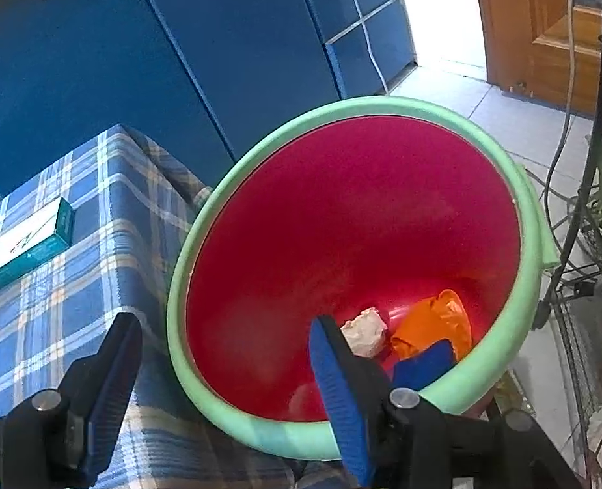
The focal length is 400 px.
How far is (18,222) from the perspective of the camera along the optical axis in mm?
339

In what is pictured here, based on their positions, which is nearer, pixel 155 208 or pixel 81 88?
pixel 155 208

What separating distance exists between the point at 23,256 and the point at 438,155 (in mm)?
334

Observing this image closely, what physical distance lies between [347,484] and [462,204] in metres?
0.251

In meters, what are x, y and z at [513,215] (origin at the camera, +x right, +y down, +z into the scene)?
(0.123, -0.014, 0.207)

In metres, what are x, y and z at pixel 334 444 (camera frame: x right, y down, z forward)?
(0.017, 0.085, 0.156)

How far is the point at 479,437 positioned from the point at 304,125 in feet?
0.892

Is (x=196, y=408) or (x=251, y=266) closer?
(x=196, y=408)

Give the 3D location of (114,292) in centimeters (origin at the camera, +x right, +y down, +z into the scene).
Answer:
(-11.5, 3.1, 22.7)

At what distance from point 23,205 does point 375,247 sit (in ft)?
1.250

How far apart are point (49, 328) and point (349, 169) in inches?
10.39

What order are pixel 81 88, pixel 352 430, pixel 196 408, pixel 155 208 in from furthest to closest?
pixel 81 88 → pixel 155 208 → pixel 196 408 → pixel 352 430

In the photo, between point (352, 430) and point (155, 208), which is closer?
point (352, 430)

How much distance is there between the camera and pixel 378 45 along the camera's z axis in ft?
3.646

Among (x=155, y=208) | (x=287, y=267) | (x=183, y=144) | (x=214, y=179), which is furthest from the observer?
(x=214, y=179)

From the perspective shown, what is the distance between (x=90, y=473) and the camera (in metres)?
0.062

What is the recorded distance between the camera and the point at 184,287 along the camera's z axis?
0.274 m

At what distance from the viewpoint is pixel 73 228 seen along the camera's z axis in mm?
290

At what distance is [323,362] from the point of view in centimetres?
10.8

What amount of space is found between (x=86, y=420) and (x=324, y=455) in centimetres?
11.9

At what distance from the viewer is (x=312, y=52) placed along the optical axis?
957 millimetres

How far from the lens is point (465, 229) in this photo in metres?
0.322

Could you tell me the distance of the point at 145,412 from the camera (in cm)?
17.3
